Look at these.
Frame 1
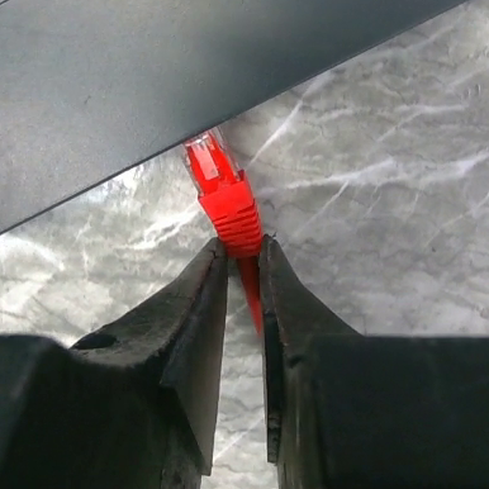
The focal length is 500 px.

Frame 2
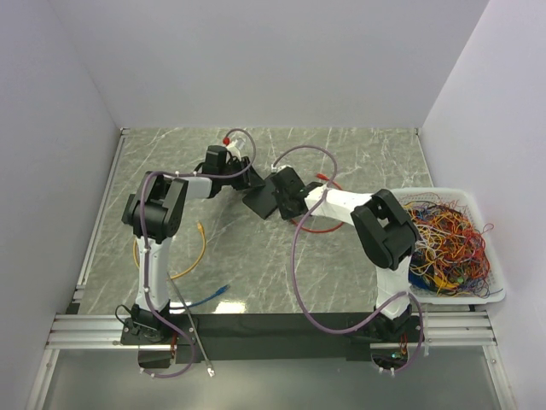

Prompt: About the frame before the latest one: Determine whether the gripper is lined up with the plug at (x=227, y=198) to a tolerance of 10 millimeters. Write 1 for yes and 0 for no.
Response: 0

